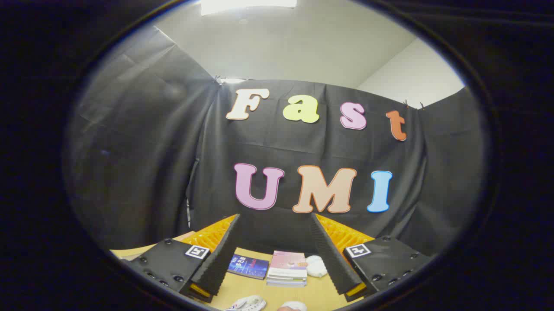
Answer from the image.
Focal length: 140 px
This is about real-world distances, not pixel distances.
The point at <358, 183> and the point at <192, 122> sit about 1193 millimeters from each other.
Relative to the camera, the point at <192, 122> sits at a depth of 831 millimeters.
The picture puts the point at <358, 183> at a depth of 767 millimeters.
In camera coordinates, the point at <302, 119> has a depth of 891 millimeters.
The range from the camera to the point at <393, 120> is 815 millimeters.
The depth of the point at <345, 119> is 858 millimeters.
